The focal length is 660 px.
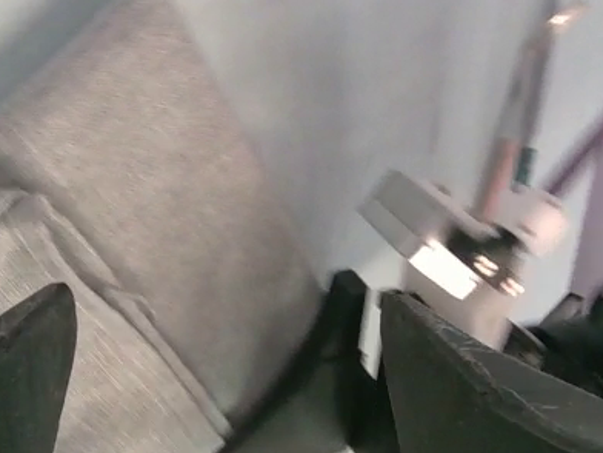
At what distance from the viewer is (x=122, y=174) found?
0.714ft

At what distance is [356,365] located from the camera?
31.1cm

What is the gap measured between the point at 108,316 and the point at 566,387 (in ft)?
0.586

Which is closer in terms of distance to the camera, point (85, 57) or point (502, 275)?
point (85, 57)

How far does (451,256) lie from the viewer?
0.238 metres

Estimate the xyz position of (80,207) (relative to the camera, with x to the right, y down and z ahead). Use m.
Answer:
(-0.072, -0.006, 0.210)

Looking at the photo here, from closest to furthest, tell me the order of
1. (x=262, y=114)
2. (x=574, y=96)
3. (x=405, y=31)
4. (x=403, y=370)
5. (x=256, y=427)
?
1. (x=403, y=370)
2. (x=262, y=114)
3. (x=256, y=427)
4. (x=405, y=31)
5. (x=574, y=96)

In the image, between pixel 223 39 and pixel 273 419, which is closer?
pixel 223 39

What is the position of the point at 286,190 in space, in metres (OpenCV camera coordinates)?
(-0.008, -0.016, 0.303)

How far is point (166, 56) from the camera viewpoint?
8.12 inches

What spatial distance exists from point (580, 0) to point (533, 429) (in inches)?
19.79

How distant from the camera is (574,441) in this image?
72mm

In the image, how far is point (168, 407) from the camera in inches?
10.85

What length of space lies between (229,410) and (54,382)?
186 millimetres

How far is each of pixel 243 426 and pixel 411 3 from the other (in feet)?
0.728

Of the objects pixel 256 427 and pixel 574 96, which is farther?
pixel 574 96

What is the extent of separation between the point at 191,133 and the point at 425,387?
137mm

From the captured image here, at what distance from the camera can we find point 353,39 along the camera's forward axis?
0.308m

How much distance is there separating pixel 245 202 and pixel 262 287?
54mm

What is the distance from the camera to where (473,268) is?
0.241m

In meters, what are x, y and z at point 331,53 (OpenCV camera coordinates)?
(0.012, -0.077, 0.298)

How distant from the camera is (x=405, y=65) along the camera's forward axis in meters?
0.349

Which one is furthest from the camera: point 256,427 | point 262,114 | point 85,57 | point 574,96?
point 574,96
